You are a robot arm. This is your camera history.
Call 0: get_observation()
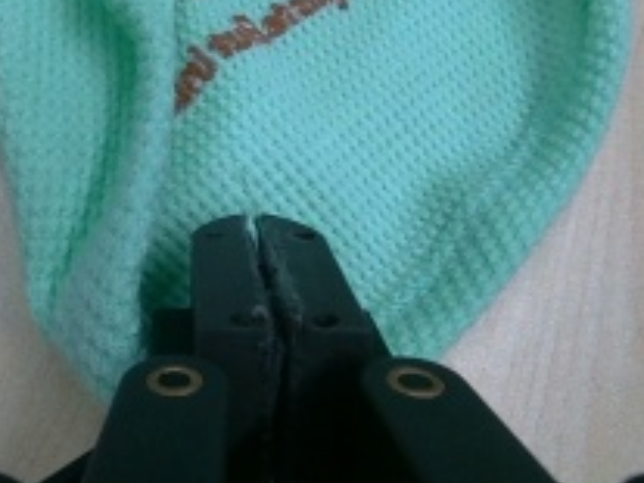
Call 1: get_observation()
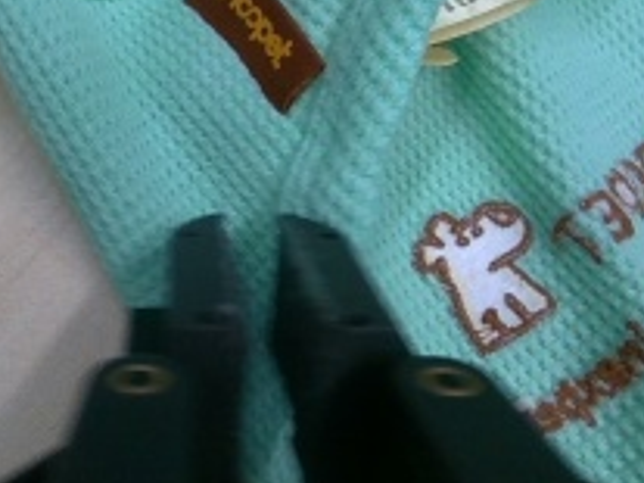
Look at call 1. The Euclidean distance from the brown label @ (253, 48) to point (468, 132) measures 4 cm.
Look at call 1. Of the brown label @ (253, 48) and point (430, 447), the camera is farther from the brown label @ (253, 48).
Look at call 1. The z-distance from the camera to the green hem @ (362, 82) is 10 cm.
